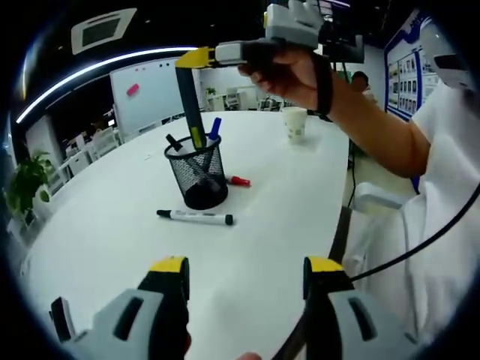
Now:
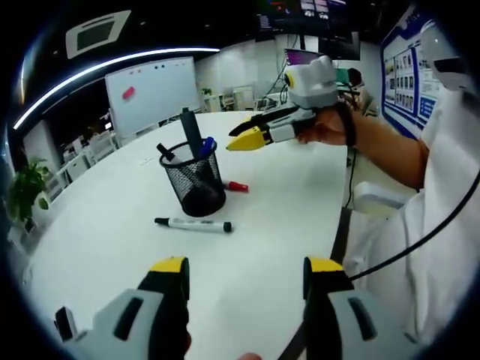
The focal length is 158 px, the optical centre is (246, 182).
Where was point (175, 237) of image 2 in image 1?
[177, 229]
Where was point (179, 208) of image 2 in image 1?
[181, 200]
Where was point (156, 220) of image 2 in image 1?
[158, 212]
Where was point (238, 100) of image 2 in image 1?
[241, 101]
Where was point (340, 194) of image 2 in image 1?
[341, 192]
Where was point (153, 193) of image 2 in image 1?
[155, 187]
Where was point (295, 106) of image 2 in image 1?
moved
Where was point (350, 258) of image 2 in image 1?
[350, 256]
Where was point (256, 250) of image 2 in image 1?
[257, 242]
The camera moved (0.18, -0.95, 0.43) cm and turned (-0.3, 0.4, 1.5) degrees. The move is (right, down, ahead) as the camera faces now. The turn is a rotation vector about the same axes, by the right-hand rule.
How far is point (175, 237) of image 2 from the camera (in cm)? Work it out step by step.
Same point in image 1: (177, 229)
Lens distortion: too large to triangulate
Depth by eye ≈ 21.0 cm
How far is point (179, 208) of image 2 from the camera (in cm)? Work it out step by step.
Same point in image 1: (181, 200)
Lens distortion: small
With the camera's turn undone = (181, 200) rotated by (0.3, -0.4, -1.5) degrees = (180, 201)
Parallax in y = 201 - 208 = -7 px, too small to triangulate
Depth by eye ≈ 26.2 cm
